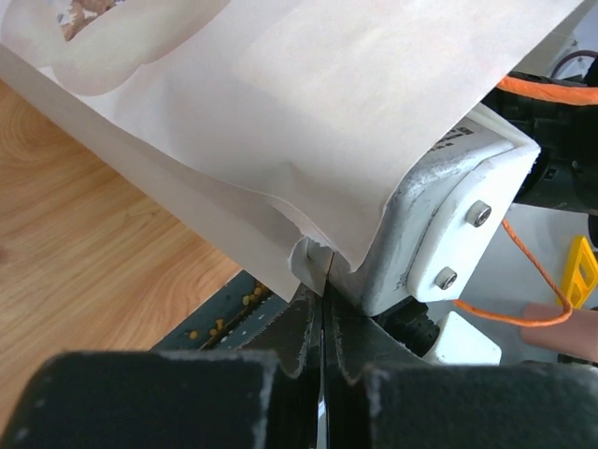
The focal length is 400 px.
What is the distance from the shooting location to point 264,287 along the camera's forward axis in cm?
37.3

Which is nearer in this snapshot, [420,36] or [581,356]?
[420,36]

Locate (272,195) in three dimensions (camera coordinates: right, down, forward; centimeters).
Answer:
(-0.6, -0.7, 9.7)

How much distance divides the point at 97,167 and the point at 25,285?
0.091 metres

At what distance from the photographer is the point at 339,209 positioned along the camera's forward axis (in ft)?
0.281

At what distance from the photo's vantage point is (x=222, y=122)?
3.90 inches

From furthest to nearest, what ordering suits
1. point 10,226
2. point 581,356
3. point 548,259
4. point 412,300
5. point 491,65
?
point 548,259 → point 581,356 → point 10,226 → point 412,300 → point 491,65

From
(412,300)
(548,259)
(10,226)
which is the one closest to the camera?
(412,300)

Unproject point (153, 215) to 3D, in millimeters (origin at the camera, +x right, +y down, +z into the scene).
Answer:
(-110, -7, 316)

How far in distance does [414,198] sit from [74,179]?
0.917 ft

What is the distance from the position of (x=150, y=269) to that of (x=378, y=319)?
0.254 meters

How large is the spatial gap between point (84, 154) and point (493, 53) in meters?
0.285

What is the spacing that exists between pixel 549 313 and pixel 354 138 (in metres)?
0.579

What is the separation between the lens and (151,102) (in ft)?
0.355

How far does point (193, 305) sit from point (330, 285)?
23.5 centimetres

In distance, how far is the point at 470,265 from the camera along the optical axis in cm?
10.3

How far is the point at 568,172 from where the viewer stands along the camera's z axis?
0.140 m

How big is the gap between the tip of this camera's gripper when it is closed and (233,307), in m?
0.233

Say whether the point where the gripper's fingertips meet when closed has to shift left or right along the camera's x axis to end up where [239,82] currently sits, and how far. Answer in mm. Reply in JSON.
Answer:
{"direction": "left", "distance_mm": 24}

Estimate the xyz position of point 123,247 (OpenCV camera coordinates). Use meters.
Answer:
(-0.128, 0.017, 0.306)

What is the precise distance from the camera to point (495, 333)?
52.3cm

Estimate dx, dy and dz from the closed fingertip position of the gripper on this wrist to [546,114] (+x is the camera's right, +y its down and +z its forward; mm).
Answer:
(87, -62, 1)

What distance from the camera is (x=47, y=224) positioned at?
0.282 meters

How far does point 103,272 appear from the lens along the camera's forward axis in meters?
0.299

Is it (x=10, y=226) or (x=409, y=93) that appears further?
(x=10, y=226)

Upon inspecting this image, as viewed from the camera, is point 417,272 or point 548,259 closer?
point 417,272

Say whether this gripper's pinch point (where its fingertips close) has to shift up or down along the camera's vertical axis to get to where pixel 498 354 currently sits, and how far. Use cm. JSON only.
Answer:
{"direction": "down", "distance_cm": 1.7}
